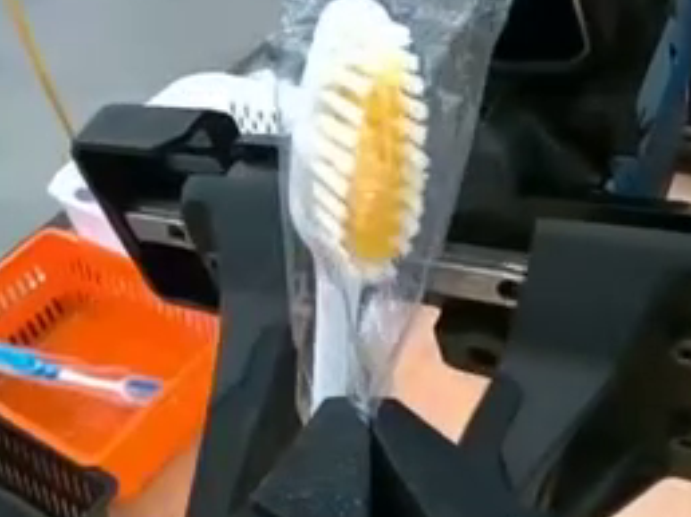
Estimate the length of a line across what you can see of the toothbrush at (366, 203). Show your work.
True span ≈ 1.7 cm
Edge pixels: (289, 199), (420, 206)
Apparent span = √((420 − 289)² + (206 − 199)²) = 131 px
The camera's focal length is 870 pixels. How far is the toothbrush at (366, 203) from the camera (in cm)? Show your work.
Depth = focal length × true span / apparent span = 870 × 1.7 / 131 = 11.3 cm
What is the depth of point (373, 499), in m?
0.09
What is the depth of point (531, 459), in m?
0.12
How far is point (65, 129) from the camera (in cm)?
240.2
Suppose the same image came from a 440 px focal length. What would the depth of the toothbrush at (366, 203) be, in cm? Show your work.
Depth = focal length × true span / apparent span = 440 × 1.7 / 131 = 5.7 cm
